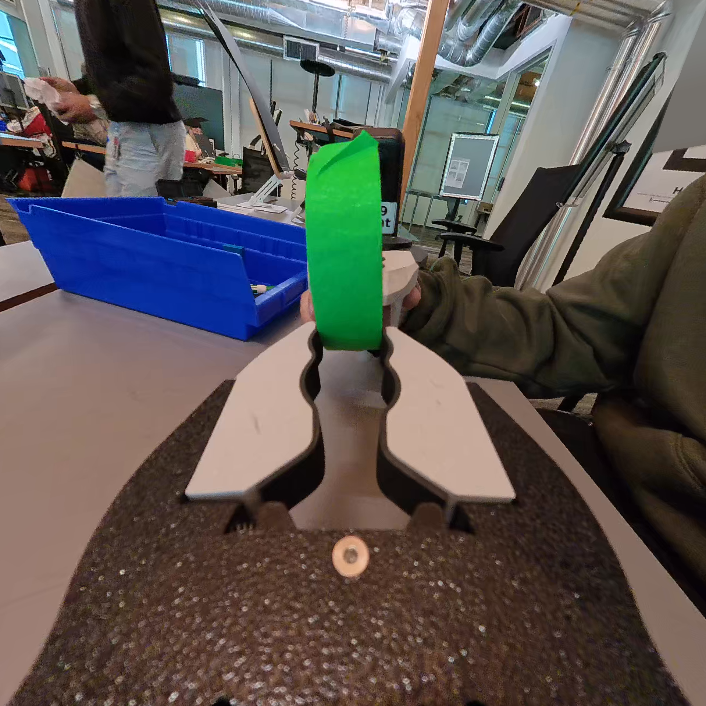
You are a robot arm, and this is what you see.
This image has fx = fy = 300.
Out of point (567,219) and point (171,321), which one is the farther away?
point (567,219)
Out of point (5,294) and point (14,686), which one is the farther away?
point (5,294)
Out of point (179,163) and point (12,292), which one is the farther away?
point (179,163)
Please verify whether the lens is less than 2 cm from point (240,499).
no
